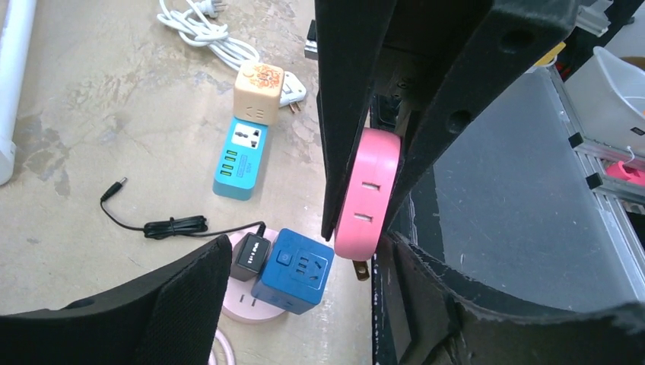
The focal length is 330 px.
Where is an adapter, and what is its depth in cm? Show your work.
Pixel: (240, 157)
Endpoints: (220, 154), (260, 164)
Apparent span = sqrt((260 - 220)^2 + (164 - 154)^2) = 41 px
Physical span ≈ 5.0 cm
Depth = focal length * physical span / apparent span = 330 * 5.0 / 41 = 40.2 cm
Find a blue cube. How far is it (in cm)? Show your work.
Pixel: (292, 279)
Endpoints: (267, 261), (324, 286)
Apparent span = sqrt((324 - 267)^2 + (286 - 261)^2) = 62 px
Physical span ≈ 5.8 cm
Depth = focal length * physical span / apparent span = 330 * 5.8 / 62 = 30.9 cm
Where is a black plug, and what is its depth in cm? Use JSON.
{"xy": [256, 249], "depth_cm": 31.1}
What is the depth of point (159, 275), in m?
0.091
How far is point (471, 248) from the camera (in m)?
0.498
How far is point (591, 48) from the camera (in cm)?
114.2
